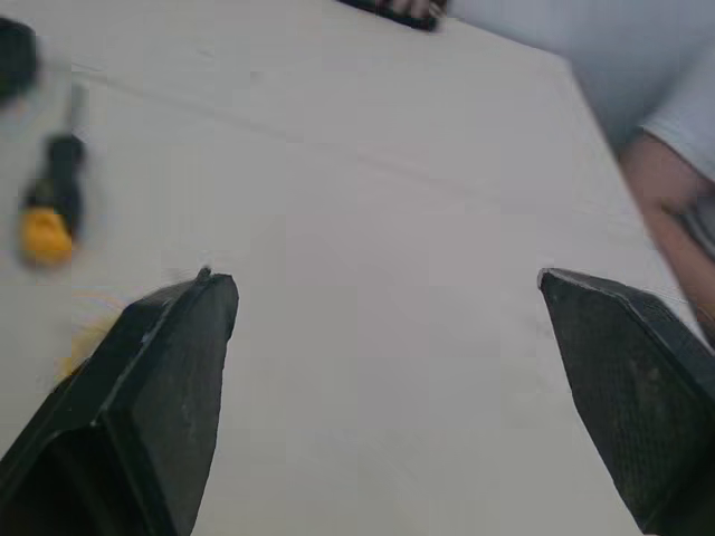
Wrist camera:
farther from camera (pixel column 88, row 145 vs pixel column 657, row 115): pixel column 657, row 115
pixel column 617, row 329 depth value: 0.070 m
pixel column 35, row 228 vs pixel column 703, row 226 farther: pixel column 703, row 226
